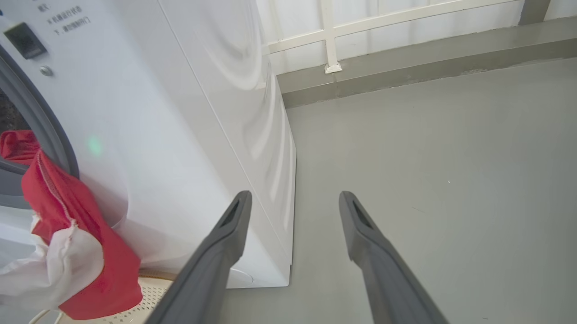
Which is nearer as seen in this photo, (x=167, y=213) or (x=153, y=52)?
(x=153, y=52)

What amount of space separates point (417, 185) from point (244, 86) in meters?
0.447

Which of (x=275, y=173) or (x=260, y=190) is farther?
(x=275, y=173)

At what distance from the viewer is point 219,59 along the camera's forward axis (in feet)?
0.809

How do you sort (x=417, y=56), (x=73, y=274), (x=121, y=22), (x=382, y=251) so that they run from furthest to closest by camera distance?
(x=417, y=56), (x=73, y=274), (x=121, y=22), (x=382, y=251)

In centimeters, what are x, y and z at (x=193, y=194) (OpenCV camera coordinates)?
(-9.8, 3.4, 22.8)

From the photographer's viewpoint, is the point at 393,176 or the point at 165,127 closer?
the point at 165,127

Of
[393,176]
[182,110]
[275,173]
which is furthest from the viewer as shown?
[393,176]

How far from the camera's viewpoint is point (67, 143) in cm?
21.7

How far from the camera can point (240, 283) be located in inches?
15.53

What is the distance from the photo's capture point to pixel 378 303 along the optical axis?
2.50 inches

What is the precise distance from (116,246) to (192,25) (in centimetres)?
28.4

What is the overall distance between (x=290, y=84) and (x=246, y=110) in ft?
2.235

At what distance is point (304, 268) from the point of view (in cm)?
43.5

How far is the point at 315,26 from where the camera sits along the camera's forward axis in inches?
33.75

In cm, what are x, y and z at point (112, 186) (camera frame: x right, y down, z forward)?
(-20.5, 2.9, 25.2)

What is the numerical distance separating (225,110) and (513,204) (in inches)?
22.08

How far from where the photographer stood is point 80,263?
8.95 inches

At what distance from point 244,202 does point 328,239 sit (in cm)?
41.8

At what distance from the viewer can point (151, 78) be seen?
0.150 meters

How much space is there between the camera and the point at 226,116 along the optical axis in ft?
0.799

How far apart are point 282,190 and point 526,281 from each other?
426 mm

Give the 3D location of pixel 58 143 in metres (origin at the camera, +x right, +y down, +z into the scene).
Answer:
(-0.235, -0.019, 0.215)
